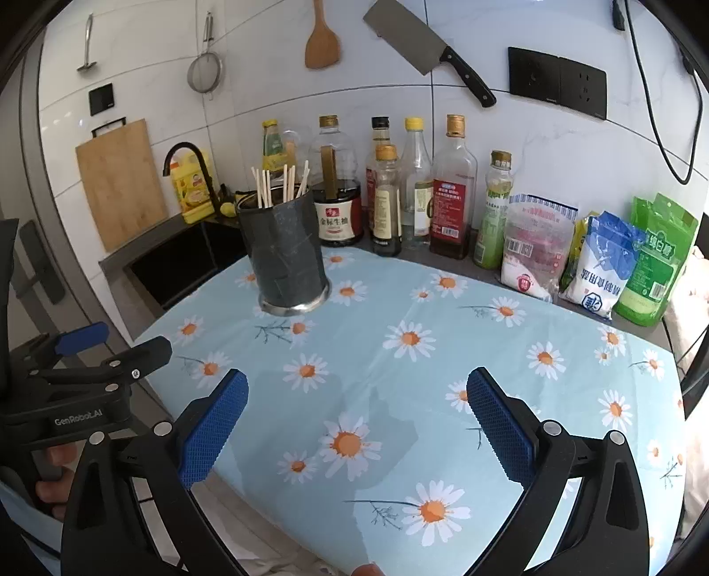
**Question:** Find the depth of the point at (130, 301). Report lengths in cm. A rough figure will do. Answer in JSON.
**Answer:** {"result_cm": 46}

**Question:** hey which is further back, the point at (242, 363) or the point at (308, 451)
Answer in JSON.
**Answer:** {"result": "point at (242, 363)"}

**Question:** What is the depth value of the point at (290, 475) in cm? A rough figure will do. Answer in JSON.
**Answer:** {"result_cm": 21}

**Question:** Is the separation between the point at (506, 126) and the camera under 56 cm? Answer in JSON.
**Answer:** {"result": true}

**Question:** Tell me how far into the scene the point at (306, 480) sits, measured from the camera. Report lengths in cm. A rough figure will do. Answer in JSON.
**Answer:** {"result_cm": 21}

**Question:** In this picture, how far from the camera is the point at (138, 202) in cm? A rough figure will do. Answer in JSON.
**Answer:** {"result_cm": 63}

